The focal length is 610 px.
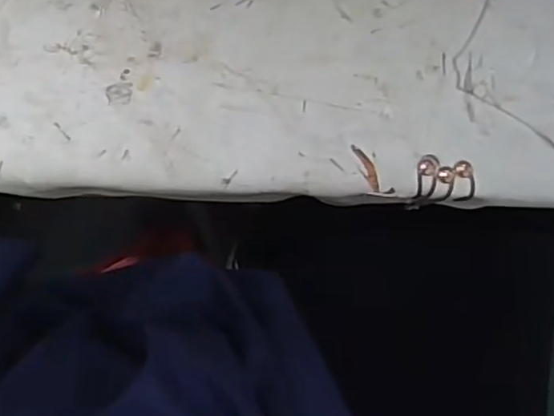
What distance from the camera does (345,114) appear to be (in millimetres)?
312

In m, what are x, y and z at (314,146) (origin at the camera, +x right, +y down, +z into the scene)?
(0.017, -0.032, 0.308)

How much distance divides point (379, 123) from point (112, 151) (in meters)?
0.133

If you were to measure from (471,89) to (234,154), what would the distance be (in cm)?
12.7

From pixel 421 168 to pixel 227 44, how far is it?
0.377 ft

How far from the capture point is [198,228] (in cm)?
96.5

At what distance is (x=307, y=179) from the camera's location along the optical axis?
0.307 metres

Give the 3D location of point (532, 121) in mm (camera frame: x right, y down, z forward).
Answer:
(127, -46, 333)

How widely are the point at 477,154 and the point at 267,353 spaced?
0.193m

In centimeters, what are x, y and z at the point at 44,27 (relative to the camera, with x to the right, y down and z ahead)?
(-11.3, -8.8, 27.6)

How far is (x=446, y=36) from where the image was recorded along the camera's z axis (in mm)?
322

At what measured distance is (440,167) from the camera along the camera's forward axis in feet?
1.062

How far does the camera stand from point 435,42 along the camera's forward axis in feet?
1.053

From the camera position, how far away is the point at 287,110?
305mm

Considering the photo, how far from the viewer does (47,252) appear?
936mm

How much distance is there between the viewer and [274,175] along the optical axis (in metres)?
0.303
